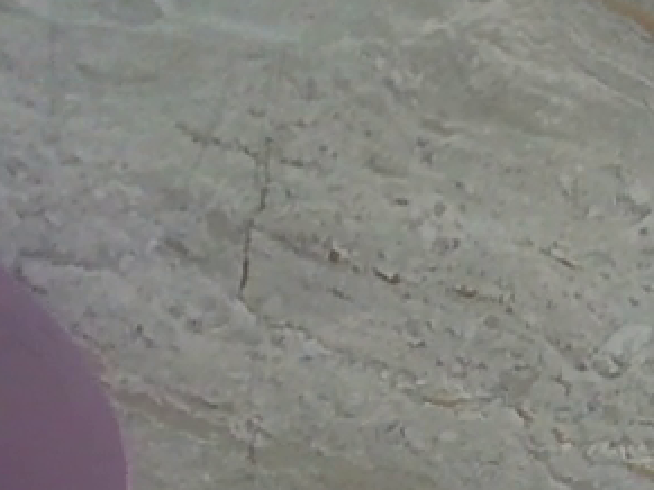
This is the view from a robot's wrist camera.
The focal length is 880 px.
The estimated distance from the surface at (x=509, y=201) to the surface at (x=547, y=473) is four centimetres.
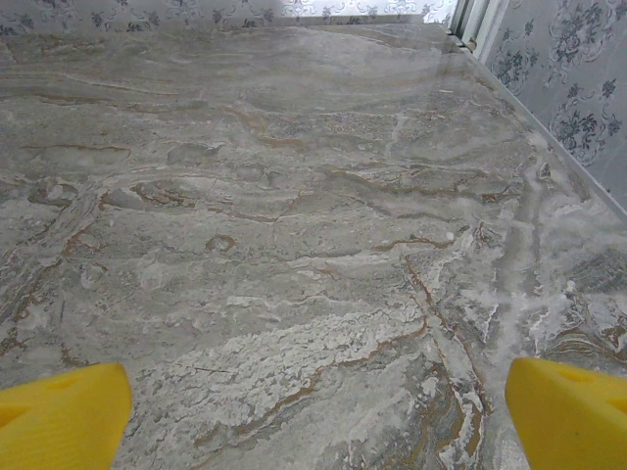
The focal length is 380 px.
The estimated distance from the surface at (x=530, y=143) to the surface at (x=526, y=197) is six centimetres.
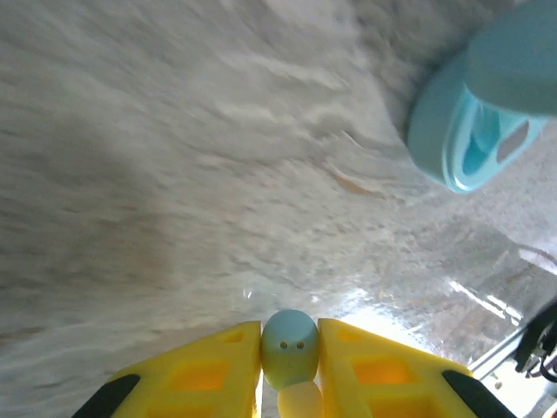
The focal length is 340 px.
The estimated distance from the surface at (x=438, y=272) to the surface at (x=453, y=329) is seven centimetres.
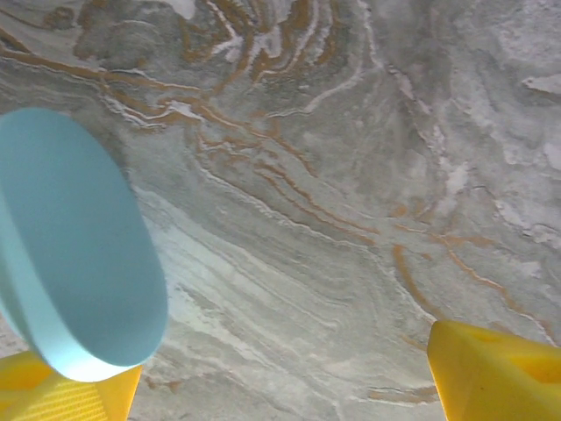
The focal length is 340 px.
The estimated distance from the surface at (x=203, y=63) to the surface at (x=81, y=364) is eight centimetres.
